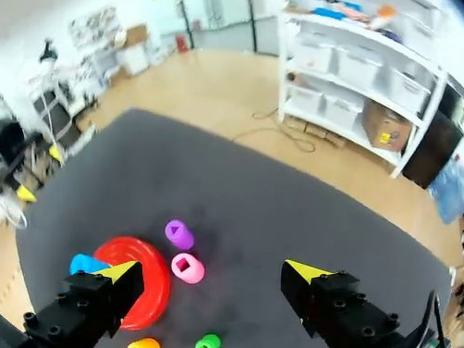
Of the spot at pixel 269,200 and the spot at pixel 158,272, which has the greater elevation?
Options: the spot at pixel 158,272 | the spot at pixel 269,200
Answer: the spot at pixel 158,272
